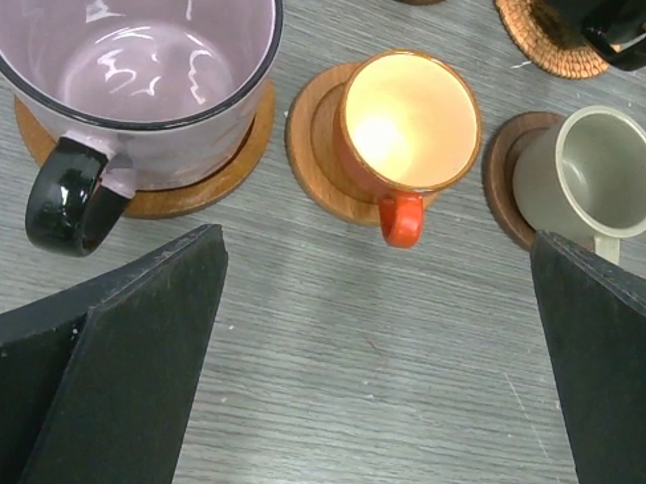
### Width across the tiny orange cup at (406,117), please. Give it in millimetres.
roughly 59mm

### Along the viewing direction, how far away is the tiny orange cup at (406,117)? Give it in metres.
roughly 0.222m

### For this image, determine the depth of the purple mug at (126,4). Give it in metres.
roughly 0.211m

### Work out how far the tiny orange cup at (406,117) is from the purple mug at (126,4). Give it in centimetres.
roughly 12.4cm

